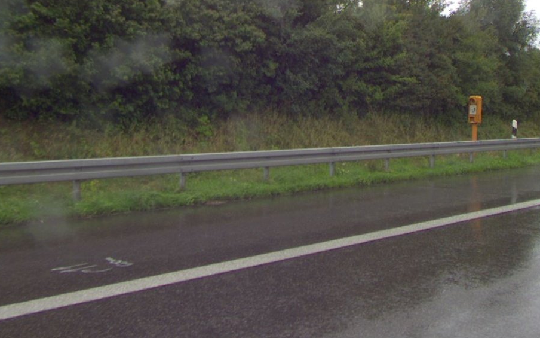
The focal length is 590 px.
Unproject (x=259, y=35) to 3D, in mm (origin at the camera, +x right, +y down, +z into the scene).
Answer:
(-280, -3469, 15808)

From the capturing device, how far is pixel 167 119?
49.6 feet

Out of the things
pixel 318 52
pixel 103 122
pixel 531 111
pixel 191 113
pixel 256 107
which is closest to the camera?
pixel 103 122

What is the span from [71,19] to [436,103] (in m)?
15.0

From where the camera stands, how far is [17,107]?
42.2 feet

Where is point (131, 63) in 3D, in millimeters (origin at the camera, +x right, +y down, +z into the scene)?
(-3226, -2336, 13469)

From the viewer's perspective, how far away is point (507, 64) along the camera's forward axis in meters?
26.9

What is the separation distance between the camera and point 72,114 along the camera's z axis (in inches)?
538

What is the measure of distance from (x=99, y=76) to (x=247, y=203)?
5.38m

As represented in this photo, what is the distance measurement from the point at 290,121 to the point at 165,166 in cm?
838

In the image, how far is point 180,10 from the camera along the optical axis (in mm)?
14485

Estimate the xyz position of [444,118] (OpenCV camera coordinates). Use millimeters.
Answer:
(6733, -1891, 23212)

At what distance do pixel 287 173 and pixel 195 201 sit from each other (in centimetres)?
296

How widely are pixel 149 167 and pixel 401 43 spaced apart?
537 inches

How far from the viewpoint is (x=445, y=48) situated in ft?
75.3

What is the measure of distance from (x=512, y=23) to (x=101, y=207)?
2275 centimetres

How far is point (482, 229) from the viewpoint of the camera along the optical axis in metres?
19.3

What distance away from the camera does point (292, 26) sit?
19.3 m

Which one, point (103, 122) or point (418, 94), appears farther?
point (418, 94)

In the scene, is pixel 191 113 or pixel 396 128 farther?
pixel 396 128

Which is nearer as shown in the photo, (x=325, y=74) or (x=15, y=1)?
(x=15, y=1)

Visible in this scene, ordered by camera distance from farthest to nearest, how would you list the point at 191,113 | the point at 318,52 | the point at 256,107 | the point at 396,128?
the point at 396,128 > the point at 318,52 > the point at 256,107 > the point at 191,113

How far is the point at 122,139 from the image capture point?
13.7 metres
